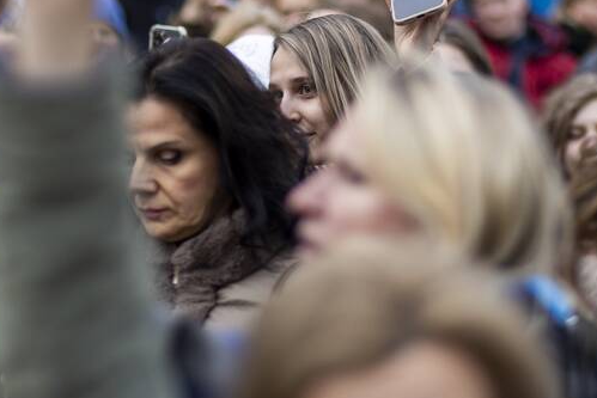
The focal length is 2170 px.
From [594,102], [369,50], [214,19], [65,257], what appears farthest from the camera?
[214,19]

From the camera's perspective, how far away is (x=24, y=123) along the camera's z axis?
6.93 ft

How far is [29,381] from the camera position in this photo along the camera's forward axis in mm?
2156

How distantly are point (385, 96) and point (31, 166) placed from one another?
19.0 inches

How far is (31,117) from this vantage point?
2110mm

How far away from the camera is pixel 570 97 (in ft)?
21.6

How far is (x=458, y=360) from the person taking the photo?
2.16 m

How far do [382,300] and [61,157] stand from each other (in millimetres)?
344

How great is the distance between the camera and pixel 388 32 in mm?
6965

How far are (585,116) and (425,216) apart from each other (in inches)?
166

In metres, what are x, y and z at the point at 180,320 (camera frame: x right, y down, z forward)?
(-0.14, 0.14, 2.50)

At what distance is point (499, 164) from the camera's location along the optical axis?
241cm

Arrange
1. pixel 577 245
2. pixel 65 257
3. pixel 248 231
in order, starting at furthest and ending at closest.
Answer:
pixel 248 231 → pixel 577 245 → pixel 65 257

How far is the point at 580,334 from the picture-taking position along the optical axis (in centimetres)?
311

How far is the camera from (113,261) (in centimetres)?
217

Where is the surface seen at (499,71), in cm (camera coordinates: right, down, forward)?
(97, -62, 1045)

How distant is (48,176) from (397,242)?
0.39 metres

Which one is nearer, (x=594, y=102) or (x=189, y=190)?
(x=189, y=190)

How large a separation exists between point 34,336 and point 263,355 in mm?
228

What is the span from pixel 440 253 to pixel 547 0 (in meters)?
10.5

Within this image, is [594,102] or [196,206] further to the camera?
[594,102]

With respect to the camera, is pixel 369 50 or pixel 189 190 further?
pixel 369 50

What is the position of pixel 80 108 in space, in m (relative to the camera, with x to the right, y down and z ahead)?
(-0.21, -0.09, 2.12)
